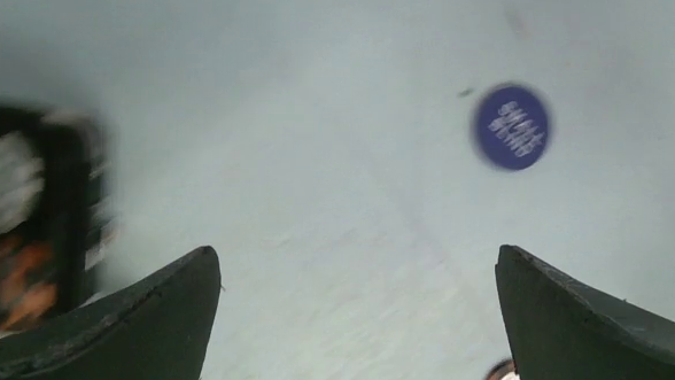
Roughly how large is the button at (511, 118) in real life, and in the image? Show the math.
Physical size ~ 4.9 cm
Opposite edges: (511, 84), (511, 170)
Apparent size = 170 - 84 = 86 px
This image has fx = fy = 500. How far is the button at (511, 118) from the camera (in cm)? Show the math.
Depth = focal length * physical size / apparent size = 500 * 4.9 / 86 = 28.5 cm
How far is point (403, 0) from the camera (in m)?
0.261
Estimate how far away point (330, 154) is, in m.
0.264
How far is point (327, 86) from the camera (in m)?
0.259
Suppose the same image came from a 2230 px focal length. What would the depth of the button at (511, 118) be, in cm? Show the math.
Depth = focal length * physical size / apparent size = 2230 * 4.9 / 86 = 127.1 cm
